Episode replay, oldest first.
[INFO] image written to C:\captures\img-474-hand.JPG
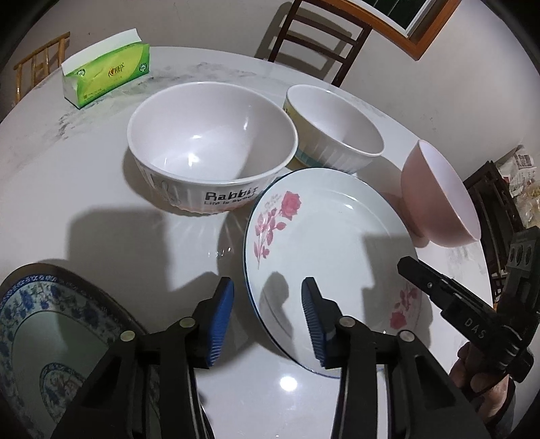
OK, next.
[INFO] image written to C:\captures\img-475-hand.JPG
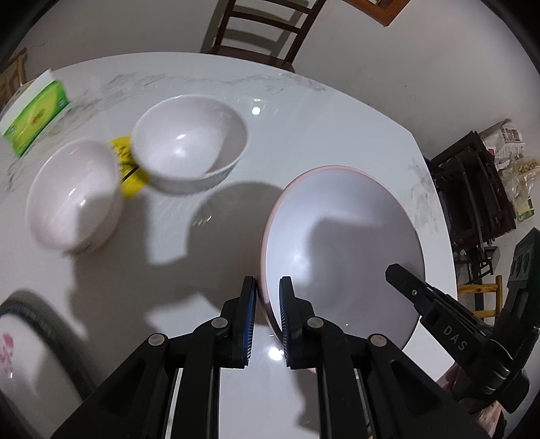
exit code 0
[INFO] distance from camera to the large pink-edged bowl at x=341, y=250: 190 millimetres
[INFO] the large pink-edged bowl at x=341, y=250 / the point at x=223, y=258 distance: 117 millimetres
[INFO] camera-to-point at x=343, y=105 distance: 392 millimetres
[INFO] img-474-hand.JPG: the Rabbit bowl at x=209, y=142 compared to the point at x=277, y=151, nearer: The point at x=277, y=151
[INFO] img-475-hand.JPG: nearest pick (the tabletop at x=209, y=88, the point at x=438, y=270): The tabletop at x=209, y=88
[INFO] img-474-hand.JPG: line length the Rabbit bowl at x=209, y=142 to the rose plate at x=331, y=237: 138 millimetres
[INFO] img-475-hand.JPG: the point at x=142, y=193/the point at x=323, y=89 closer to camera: The point at x=142, y=193
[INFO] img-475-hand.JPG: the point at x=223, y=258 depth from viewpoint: 203 millimetres
